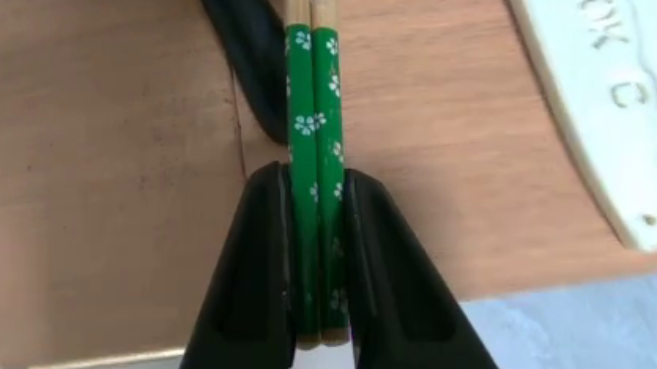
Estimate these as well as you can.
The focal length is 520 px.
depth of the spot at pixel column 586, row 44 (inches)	6.2
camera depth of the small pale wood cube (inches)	Small pale wood cube not found.
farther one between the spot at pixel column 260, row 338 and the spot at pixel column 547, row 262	spot at pixel column 547, row 262
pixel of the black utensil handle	column 224, row 18
